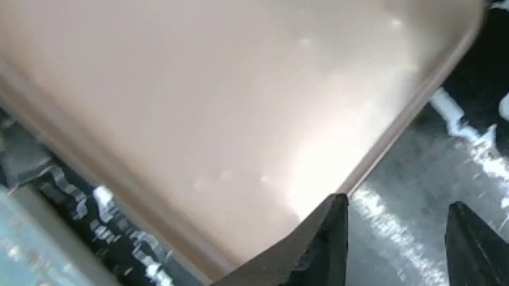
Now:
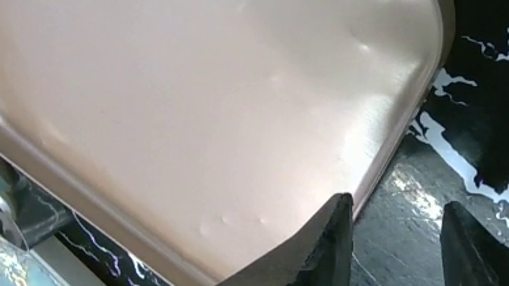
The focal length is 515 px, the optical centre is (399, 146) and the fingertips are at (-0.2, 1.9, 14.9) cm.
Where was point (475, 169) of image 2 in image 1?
[461, 111]
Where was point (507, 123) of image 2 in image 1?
[493, 68]
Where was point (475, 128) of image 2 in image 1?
[464, 73]
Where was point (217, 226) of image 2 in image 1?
[213, 182]
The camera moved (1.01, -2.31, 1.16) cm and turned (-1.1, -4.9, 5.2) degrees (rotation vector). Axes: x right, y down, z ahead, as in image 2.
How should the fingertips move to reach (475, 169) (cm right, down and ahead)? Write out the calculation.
Same point in image 1: (461, 111)
Lens distortion: small
Corrected for the turn = (461, 111) rotated by (1.1, 4.9, -5.2) degrees = (502, 93)
Parallax in y = 93 - 169 = -76 px
Pixels from centre = 93 - 146 = -53 px
Depth = (focal length * move down - pixels from centre * move ahead) / parallax = (515 * (-2.31) - (-53) * 1.16) / (-76) = (-1189.65 - (-61.48)) / (-76) = -1128.17 / (-76) = 14.8 cm
Right of the camera = (x - centre x) * depth / focal length = (475 - 399) * 14.8 / 515 = 2.2 cm
Down from the camera = (y - centre y) * depth / focal length = (169 - 146) * 14.8 / 515 = 0.7 cm
From the fingertips = (right, down, depth) - fingertips = (2.2, 0.7, 14.8) - (-0.2, 1.9, 14.9) = (2.4, -1.2, -0.1) cm
Would closing now pinch that exact spot? maybe
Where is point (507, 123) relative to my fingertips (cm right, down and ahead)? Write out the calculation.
Same point in image 1: (493, 68)
Lens distortion: small
Corrected for the turn = (493, 68) rotated by (1.1, 4.9, -5.2) degrees = (532, 46)
Parallax in y = 46 - 123 = -77 px
Pixels from centre = 46 - 146 = -100 px
Depth = (focal length * move down - pixels from centre * move ahead) / parallax = (515 * (-2.31) - (-100) * 1.16) / (-77) = (-1189.65 - (-116)) / (-77) = -1073.65 / (-77) = 13.9 cm
Right of the camera = (x - centre x) * depth / focal length = (507 - 399) * 13.9 / 515 = 2.9 cm
Down from the camera = (y - centre y) * depth / focal length = (123 - 146) * 13.9 / 515 = -0.6 cm
From the fingertips = (right, down, depth) - fingertips = (2.9, -0.6, 13.9) - (-0.2, 1.9, 14.9) = (3.1, -2.5, -1.0) cm
Would closing now pinch that exact spot? no
